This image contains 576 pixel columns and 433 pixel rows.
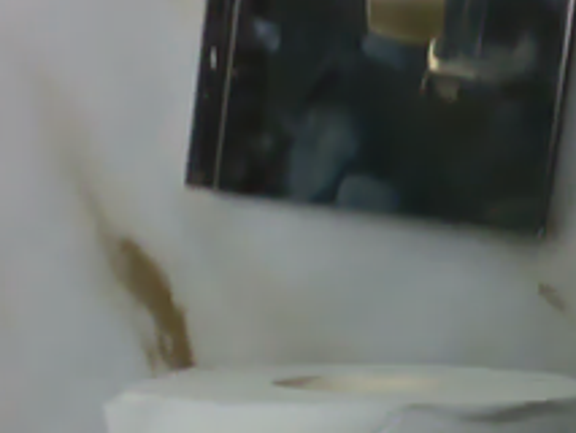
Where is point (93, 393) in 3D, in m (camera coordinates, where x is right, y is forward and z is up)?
(-0.055, 0.350, -0.050)

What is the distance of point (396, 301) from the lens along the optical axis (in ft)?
1.122

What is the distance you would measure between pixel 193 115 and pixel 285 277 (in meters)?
0.052

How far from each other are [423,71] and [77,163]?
3.98 inches

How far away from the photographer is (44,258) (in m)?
0.353

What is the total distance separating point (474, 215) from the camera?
0.335 metres

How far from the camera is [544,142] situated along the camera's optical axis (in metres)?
0.333

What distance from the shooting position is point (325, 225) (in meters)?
0.345

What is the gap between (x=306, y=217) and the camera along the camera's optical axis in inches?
13.59

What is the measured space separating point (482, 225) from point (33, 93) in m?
0.132

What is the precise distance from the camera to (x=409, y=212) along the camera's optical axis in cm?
33.7

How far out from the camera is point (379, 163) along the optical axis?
33.8 centimetres

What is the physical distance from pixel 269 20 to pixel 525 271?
100 mm

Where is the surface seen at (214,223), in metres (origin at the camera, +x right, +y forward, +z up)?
(-0.021, 0.348, -0.002)

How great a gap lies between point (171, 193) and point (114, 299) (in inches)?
1.34

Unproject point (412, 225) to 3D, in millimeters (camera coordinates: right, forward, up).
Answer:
(35, 342, -3)

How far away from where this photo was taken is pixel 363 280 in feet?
1.125
